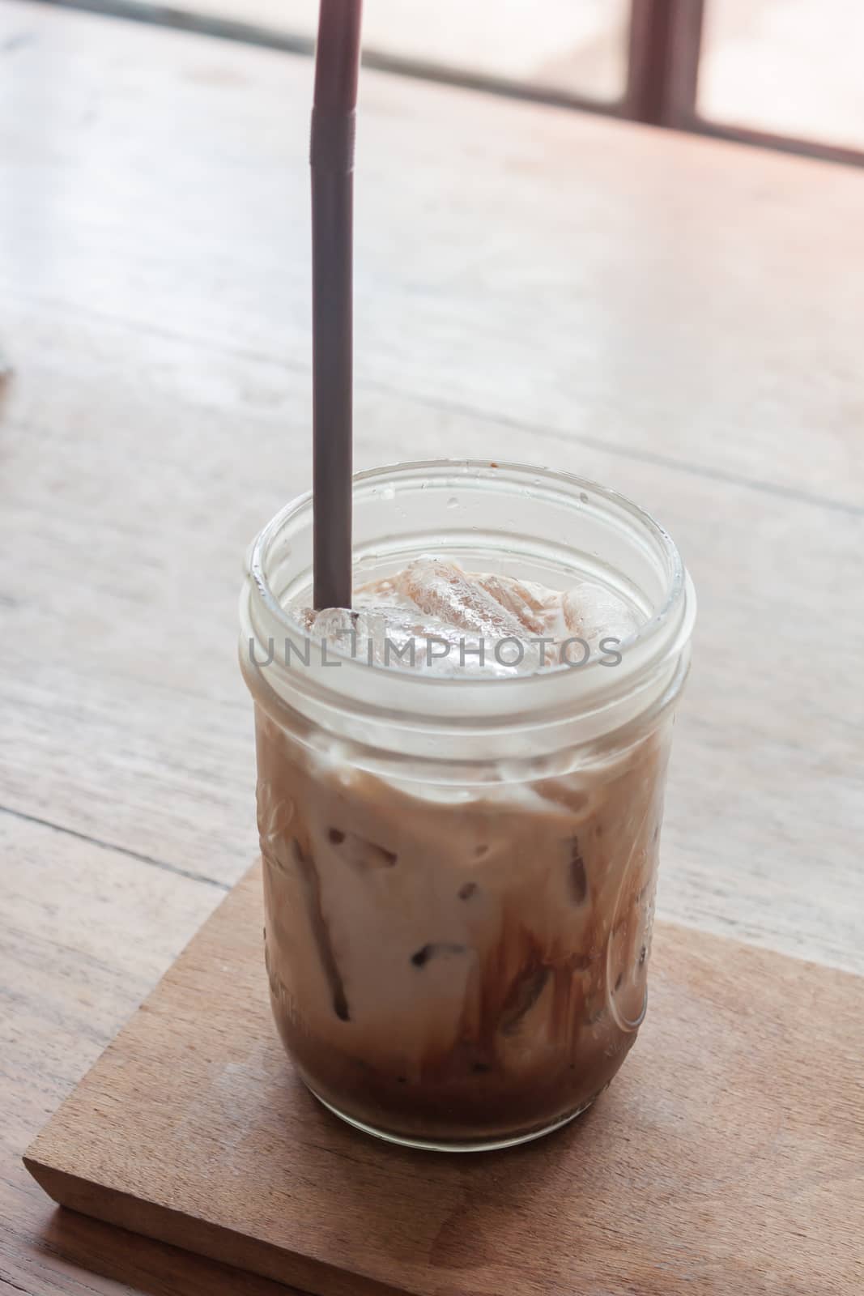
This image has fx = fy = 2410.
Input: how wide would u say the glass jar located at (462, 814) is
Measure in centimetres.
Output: 7.1 cm
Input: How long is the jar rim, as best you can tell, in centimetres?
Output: 7.8 cm
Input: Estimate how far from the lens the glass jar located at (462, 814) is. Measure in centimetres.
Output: 40.9 cm
